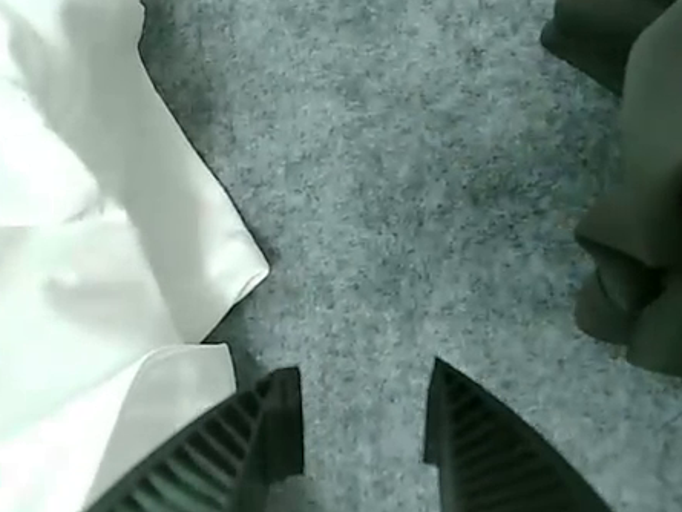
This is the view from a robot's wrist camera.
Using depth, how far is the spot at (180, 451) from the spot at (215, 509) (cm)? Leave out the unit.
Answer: 1.5
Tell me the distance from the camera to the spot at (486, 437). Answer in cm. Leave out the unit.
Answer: 10.8
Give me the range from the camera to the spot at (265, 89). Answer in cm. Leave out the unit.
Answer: 20.6
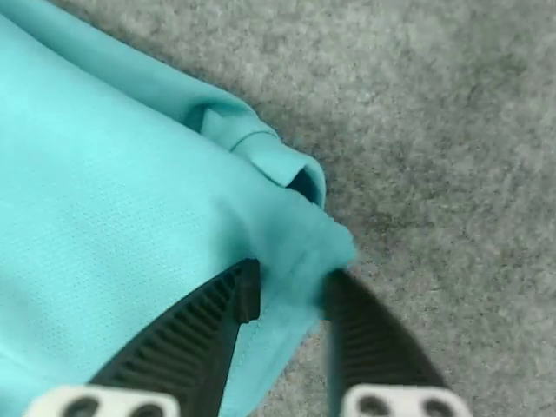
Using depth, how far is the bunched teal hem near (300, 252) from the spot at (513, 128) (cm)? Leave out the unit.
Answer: 9.0
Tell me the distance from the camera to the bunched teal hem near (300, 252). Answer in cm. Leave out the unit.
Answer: 13.0
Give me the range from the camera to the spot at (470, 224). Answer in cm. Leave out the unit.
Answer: 14.9
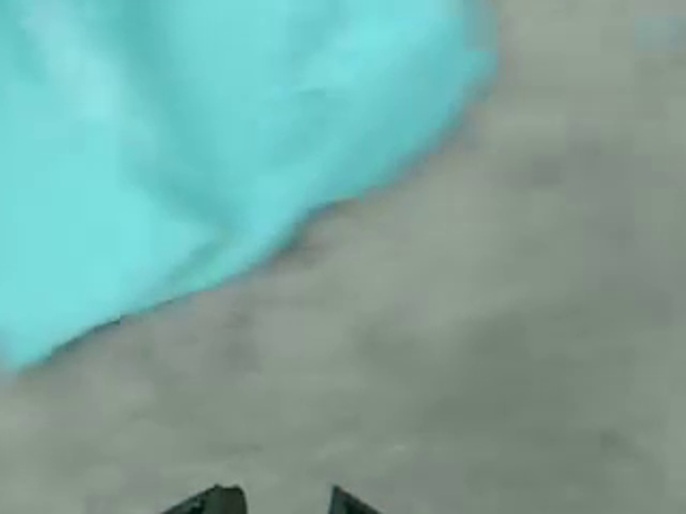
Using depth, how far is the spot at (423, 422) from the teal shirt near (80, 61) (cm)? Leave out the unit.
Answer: 13.3
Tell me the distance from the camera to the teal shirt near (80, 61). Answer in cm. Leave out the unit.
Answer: 24.3
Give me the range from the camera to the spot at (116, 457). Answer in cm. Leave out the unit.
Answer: 25.0
